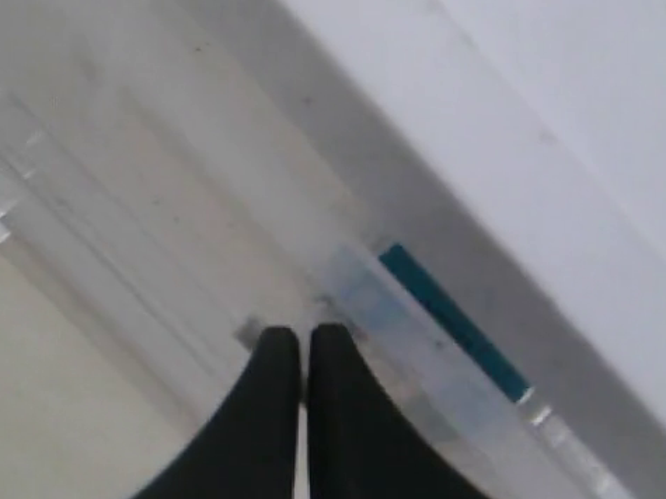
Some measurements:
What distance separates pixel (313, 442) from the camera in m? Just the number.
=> 0.100
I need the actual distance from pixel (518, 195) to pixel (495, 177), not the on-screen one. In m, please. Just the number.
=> 0.004
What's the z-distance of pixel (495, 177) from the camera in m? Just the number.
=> 0.097
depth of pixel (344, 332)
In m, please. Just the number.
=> 0.116
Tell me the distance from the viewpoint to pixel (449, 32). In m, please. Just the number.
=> 0.100
